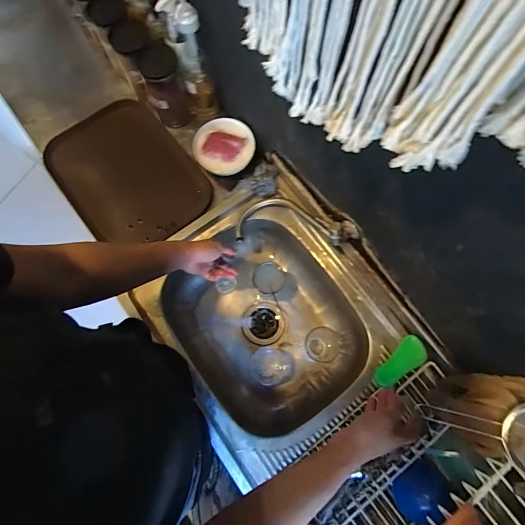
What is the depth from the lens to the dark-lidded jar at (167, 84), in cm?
87.0
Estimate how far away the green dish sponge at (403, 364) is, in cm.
74.4
